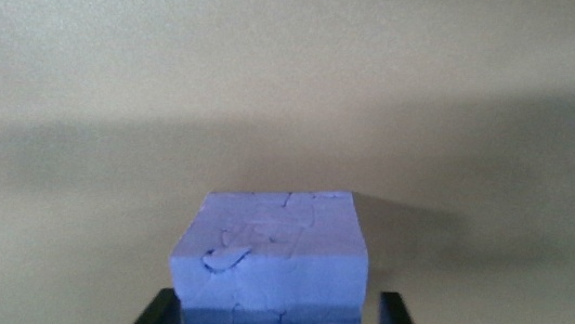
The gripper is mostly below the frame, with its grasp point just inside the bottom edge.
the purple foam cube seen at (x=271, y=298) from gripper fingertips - 4.2 centimeters
